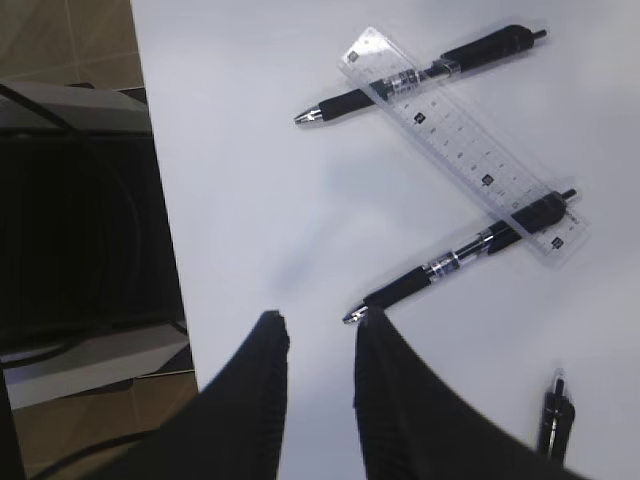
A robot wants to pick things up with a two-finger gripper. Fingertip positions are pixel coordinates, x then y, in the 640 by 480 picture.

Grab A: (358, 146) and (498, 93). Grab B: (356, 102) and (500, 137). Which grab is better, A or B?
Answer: A

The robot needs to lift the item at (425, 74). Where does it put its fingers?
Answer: [[379, 143], [494, 112]]

